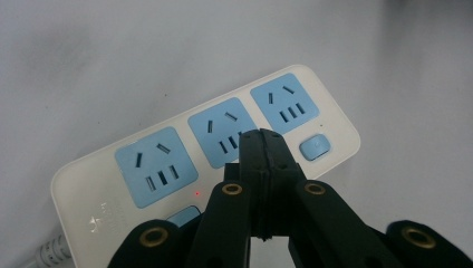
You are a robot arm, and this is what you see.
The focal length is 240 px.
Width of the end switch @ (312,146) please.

Just about 1.2 cm.

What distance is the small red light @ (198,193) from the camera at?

Around 12.6 cm.

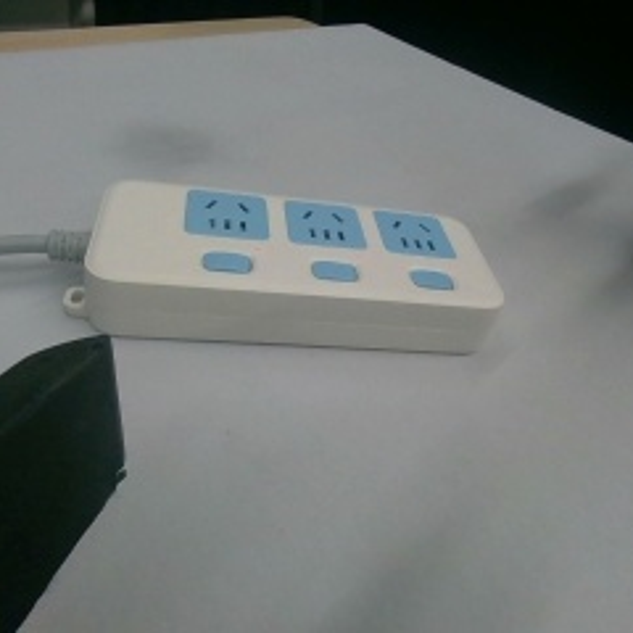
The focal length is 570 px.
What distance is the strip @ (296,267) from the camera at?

Around 22.4 cm.

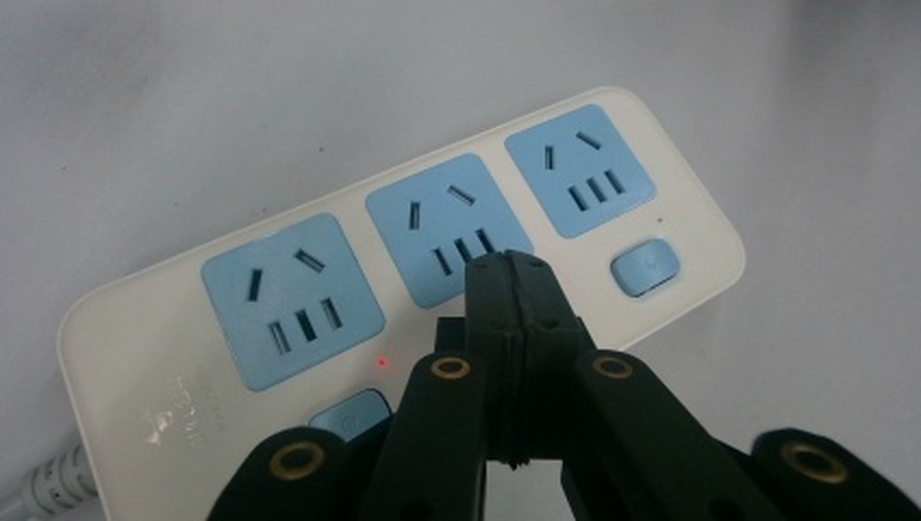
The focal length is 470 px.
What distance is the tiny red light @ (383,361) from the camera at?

Around 11.0 cm.

